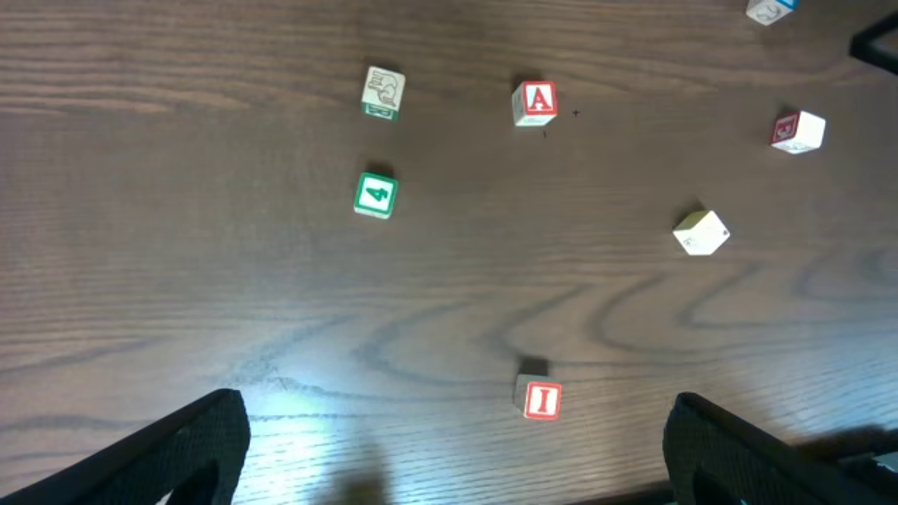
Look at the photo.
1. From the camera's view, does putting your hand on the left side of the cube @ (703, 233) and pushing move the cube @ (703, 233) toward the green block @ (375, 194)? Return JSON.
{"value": "no"}
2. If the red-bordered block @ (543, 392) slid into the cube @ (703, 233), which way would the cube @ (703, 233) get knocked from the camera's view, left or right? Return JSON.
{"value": "right"}
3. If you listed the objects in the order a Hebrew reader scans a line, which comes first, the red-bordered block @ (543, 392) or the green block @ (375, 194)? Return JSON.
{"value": "the red-bordered block"}
